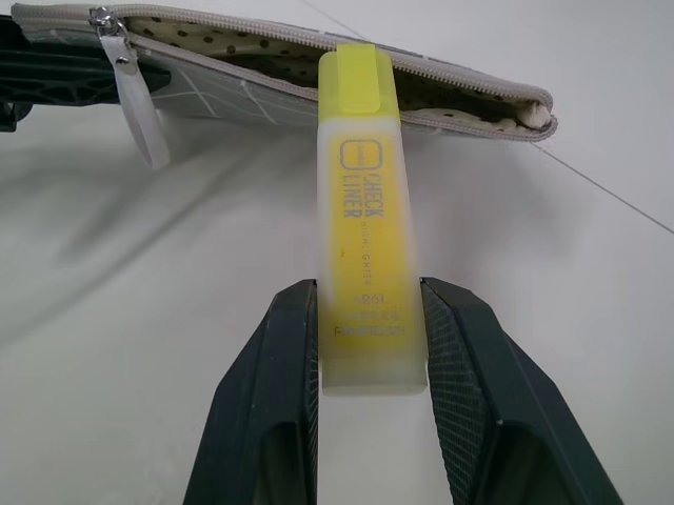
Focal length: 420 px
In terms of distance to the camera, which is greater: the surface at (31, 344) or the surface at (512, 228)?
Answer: The surface at (512, 228).
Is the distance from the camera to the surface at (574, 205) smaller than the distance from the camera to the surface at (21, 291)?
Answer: No.
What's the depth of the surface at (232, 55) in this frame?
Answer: 165 millimetres.
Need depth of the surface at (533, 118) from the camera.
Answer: 180 millimetres.
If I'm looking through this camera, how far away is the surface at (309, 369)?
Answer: 66 millimetres.
